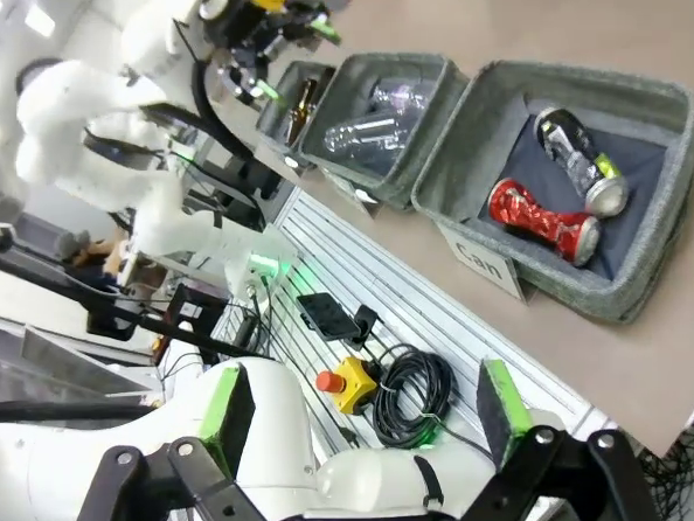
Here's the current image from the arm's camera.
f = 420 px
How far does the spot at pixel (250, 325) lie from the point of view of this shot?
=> 1.071 metres
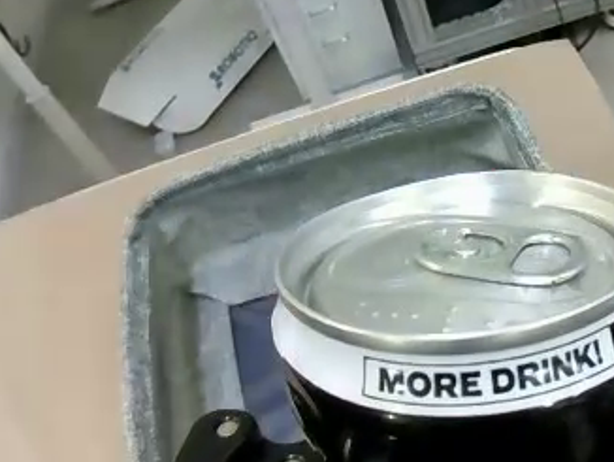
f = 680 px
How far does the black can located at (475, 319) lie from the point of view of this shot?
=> 0.093 metres
